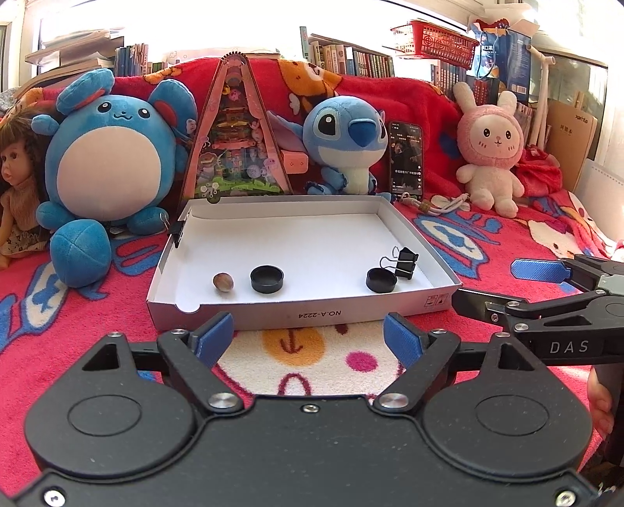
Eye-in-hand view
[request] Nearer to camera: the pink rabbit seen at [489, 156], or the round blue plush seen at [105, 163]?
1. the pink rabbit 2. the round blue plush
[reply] 2. the round blue plush
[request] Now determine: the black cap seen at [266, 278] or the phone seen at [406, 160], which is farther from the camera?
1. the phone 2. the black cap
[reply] 1. the phone
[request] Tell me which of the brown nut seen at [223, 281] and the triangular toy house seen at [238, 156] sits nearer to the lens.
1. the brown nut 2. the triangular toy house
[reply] 1. the brown nut
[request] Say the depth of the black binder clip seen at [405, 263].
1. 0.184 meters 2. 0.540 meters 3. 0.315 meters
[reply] 3. 0.315 meters
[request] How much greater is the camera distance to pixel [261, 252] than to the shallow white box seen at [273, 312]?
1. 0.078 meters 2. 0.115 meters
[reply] 2. 0.115 meters
